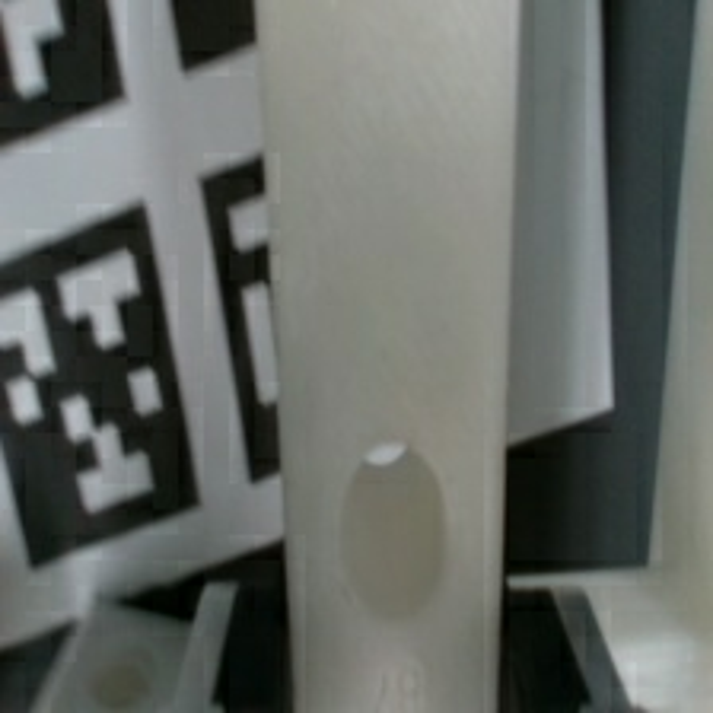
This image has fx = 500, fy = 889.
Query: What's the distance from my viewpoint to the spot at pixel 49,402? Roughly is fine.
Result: 13 centimetres
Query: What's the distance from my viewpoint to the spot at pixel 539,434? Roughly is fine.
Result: 14 centimetres
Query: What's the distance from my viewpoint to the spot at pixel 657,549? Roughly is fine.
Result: 13 centimetres
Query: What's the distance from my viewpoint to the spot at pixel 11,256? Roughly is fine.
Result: 12 centimetres
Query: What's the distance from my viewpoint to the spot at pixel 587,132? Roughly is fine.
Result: 13 centimetres
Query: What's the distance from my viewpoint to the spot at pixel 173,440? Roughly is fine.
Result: 13 centimetres
